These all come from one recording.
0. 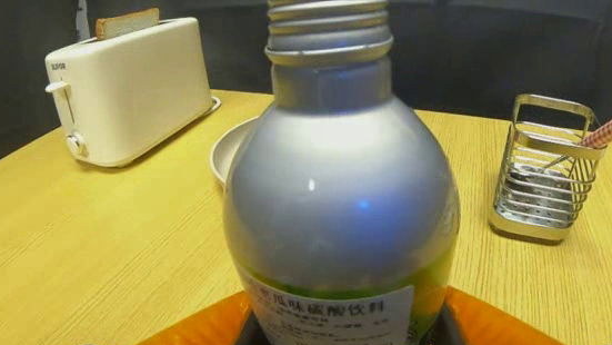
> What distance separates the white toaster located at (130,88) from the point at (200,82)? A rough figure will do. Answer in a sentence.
It comes to 137mm.
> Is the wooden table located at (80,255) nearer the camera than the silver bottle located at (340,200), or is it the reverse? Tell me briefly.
The silver bottle, by the look of it.
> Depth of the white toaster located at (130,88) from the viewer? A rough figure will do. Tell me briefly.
383mm from the camera.
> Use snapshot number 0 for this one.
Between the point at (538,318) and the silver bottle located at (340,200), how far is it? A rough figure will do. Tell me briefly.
Approximately 191mm.
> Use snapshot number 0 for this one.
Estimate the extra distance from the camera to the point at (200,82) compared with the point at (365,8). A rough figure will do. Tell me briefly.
About 435mm further away.
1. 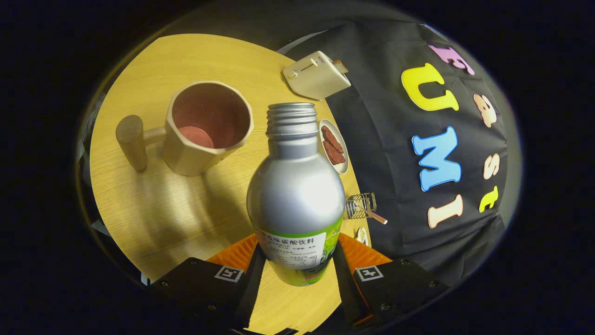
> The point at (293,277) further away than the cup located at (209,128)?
nope
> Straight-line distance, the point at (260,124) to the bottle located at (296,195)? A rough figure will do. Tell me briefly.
Just about 274mm.
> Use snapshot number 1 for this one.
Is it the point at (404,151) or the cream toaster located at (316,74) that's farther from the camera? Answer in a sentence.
The point at (404,151), it's more distant.
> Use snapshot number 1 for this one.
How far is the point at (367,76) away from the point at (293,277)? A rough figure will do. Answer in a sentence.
It comes to 896mm.
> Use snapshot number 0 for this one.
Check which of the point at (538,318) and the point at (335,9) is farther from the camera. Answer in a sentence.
It would be the point at (538,318).
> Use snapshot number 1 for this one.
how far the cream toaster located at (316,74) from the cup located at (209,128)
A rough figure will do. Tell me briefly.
About 343mm, straight-line.
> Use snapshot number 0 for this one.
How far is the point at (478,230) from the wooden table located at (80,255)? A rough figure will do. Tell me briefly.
332mm
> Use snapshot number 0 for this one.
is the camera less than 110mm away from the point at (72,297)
nope
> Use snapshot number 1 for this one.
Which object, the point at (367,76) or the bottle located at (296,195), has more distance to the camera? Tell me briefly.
the point at (367,76)
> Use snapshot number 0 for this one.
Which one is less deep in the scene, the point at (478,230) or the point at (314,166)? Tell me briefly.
Going with the point at (314,166).
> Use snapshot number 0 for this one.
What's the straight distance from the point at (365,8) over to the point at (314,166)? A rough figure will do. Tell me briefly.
~39mm
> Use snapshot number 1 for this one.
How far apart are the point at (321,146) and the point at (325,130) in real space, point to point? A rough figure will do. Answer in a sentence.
It's about 99mm.
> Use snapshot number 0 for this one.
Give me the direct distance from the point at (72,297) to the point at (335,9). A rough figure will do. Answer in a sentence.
That's roughly 289mm.
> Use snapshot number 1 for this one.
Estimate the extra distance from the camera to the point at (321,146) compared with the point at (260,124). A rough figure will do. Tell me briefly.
108mm behind.
